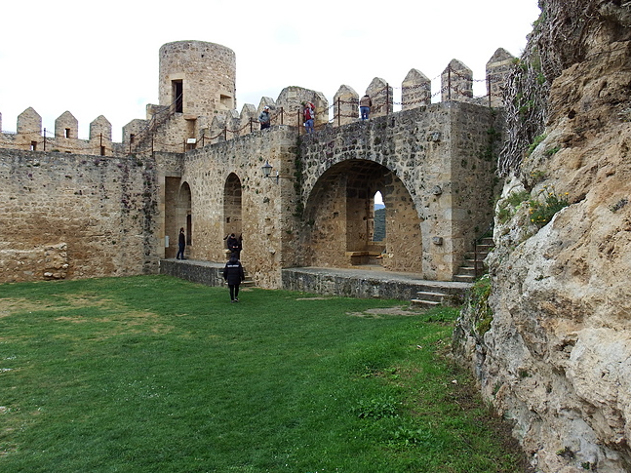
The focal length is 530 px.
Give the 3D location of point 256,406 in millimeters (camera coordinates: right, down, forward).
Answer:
(-586, 1662, 5211)

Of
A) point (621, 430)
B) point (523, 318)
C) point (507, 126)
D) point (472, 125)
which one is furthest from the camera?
point (472, 125)

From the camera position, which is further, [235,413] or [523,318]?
[235,413]

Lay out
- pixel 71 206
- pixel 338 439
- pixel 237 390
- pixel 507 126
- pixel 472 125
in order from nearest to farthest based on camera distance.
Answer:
1. pixel 338 439
2. pixel 237 390
3. pixel 507 126
4. pixel 472 125
5. pixel 71 206

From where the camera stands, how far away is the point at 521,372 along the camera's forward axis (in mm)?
3882

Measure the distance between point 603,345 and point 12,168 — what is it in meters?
19.5

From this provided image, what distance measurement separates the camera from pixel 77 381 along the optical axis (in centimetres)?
621

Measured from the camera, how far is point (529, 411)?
3.73 meters

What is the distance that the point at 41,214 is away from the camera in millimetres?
18383

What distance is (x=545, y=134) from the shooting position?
4.67 metres

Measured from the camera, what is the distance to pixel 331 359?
6.58 meters

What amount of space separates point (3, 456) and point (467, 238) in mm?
9731

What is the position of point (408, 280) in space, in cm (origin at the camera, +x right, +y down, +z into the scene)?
(206, 97, 1188)

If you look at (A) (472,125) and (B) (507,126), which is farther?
(A) (472,125)

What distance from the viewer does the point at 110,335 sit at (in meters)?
8.87

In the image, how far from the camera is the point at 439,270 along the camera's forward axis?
1180cm

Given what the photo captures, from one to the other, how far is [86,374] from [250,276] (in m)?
10.1

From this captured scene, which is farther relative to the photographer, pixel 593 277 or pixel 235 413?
pixel 235 413

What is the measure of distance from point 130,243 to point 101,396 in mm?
15480

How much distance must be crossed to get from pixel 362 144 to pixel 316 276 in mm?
3617

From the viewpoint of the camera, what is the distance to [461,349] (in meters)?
5.73

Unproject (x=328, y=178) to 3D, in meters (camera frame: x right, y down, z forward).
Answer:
(0.37, -1.70, 15.51)

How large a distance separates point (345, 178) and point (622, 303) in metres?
13.2
